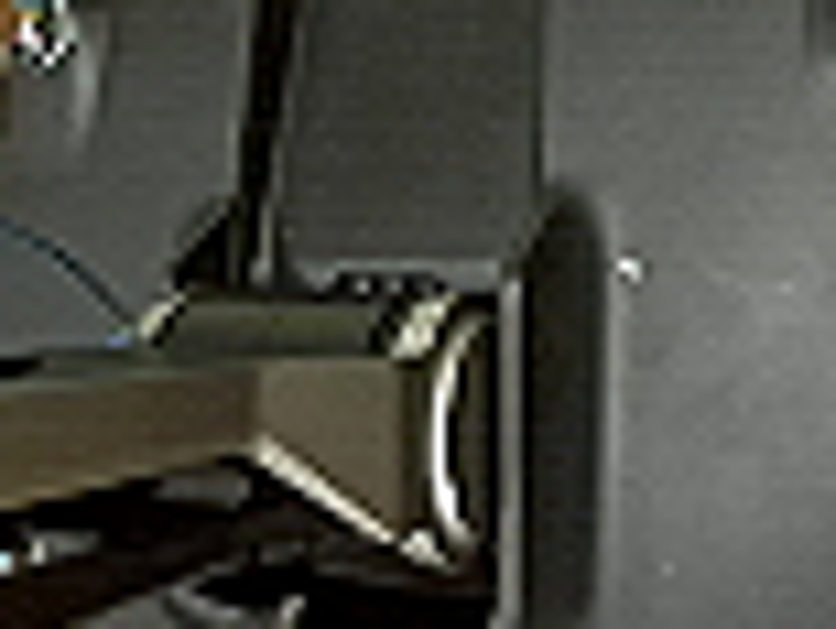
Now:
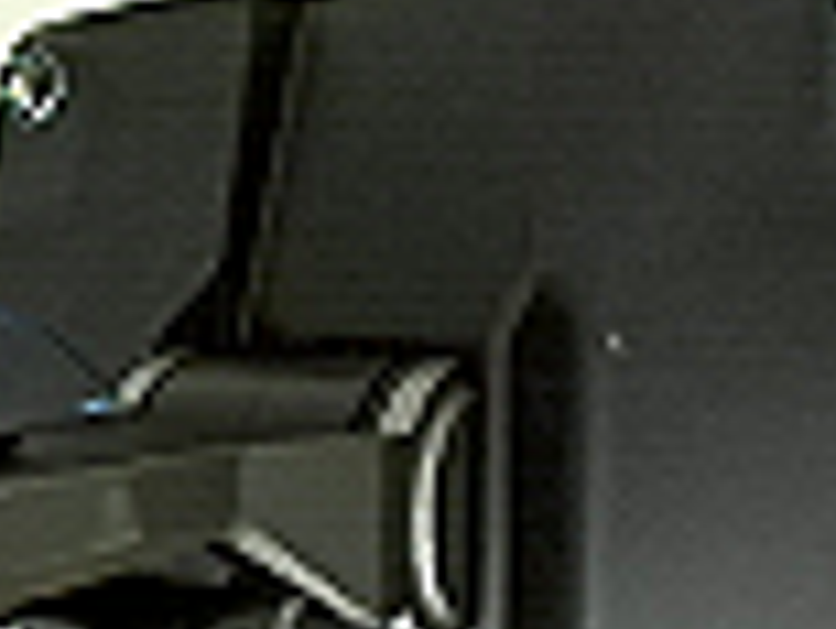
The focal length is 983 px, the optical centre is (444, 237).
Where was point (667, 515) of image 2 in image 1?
[680, 435]
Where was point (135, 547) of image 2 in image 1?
[158, 453]
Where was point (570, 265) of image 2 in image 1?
[581, 193]
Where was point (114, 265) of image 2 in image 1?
[128, 206]
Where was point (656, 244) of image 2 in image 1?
[668, 168]
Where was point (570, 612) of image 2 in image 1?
[584, 532]
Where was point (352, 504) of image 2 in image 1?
[368, 423]
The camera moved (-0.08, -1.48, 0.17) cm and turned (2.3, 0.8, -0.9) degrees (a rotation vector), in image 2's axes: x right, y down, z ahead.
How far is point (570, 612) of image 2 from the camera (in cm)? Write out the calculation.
Match in image 1: (584, 532)
Lens distortion: small
With the camera's turn undone = (584, 532) rotated by (-2.3, -0.8, 0.9) degrees = (567, 577)
Parallax in y = 577 − 612 = -35 px
Pixels from centre = 577 − 237 = 340 px
Depth = (focal length × move down − pixels from centre × move ahead) / parallax = (983 × (-1.48) − 340 × 0.17) / (-35) = (-1454.84 − 57.8) / (-35) = -1512.64 / (-35) = 43.2 cm
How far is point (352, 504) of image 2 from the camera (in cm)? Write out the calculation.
Match in image 1: (368, 423)
Lens distortion: small
With the camera's turn undone = (368, 423) rotated by (-2.3, -0.8, 0.9) degrees = (350, 463)
Parallax in y = 463 − 504 = -41 px
Pixels from centre = 463 − 237 = 226 px
Depth = (focal length × move down − pixels from centre × move ahead) / parallax = (983 × (-1.48) − 226 × 0.17) / (-41) = (-1454.84 − 38.42) / (-41) = -1493.26 / (-41) = 36.4 cm
